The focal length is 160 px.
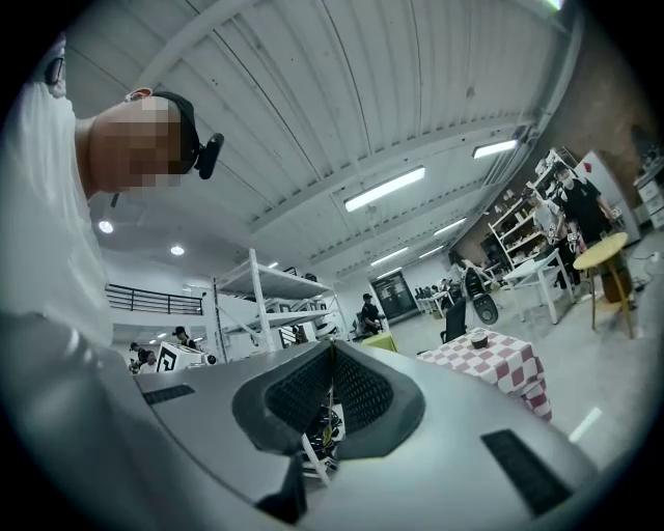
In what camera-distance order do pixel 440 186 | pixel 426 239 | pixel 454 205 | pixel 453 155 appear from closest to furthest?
pixel 453 155 → pixel 440 186 → pixel 454 205 → pixel 426 239

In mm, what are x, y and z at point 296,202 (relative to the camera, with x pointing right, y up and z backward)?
(-482, 813, -1957)

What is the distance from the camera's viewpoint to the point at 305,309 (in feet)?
6.91

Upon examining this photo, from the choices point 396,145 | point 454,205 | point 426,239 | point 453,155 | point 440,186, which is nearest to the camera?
point 396,145

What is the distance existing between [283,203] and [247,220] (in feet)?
2.05

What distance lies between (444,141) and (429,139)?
234mm

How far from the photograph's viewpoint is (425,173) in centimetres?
236.6

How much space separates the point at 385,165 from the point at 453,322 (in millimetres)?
1924

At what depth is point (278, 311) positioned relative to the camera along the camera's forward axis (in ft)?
5.26

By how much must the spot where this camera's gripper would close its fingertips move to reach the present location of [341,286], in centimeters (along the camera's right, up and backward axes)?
(33.2, -75.2, -553.5)

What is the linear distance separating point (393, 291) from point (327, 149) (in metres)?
5.31

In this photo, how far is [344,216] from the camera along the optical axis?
285.9 cm

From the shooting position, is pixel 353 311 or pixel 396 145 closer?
pixel 396 145

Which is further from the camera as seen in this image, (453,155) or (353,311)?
(353,311)

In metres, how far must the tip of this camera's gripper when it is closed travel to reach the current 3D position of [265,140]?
1.83

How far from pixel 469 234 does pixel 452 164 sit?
165.19 inches

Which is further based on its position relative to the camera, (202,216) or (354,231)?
(354,231)

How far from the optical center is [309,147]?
4.837 ft

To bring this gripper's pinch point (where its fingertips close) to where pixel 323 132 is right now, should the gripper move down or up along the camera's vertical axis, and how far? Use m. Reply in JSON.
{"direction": "up", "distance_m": 1.437}

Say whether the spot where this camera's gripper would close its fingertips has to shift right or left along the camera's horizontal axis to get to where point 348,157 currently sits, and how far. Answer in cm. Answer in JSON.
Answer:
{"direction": "right", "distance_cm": 19.6}

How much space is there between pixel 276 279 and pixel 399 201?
2813 millimetres

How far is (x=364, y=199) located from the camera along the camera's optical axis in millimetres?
2009

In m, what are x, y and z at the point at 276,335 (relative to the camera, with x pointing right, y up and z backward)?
(-1.780, -2.242, -4.564)

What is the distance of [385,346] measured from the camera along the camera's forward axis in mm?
2661

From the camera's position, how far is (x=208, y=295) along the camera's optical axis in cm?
634.4

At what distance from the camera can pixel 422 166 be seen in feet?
5.67

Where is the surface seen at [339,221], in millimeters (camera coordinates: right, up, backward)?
(132, 832, -2959)
